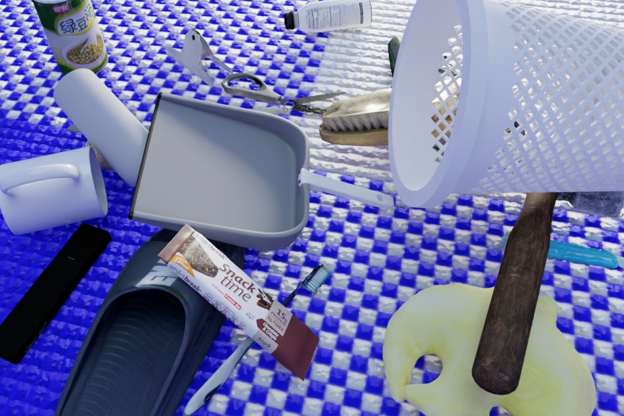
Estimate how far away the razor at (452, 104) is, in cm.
73.8
